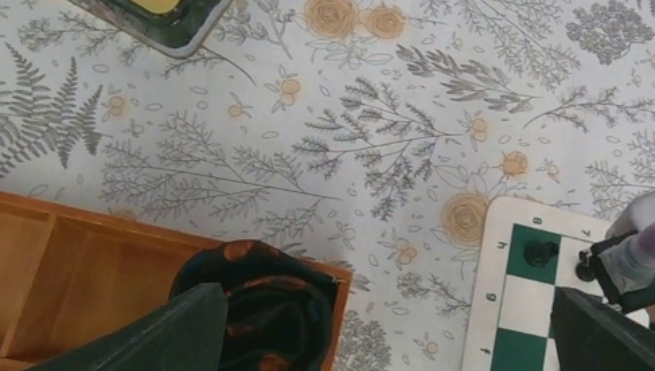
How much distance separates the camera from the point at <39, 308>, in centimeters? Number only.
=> 34.8
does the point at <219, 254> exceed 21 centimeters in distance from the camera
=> Yep.
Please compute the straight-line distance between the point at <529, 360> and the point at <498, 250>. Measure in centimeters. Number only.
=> 7.8
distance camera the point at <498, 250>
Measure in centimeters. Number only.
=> 39.3
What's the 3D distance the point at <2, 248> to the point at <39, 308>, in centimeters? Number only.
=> 6.0
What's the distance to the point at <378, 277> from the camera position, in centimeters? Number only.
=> 38.7
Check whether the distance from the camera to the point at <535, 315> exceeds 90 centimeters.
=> Nope.
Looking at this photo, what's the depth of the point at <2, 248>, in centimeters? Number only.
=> 38.2
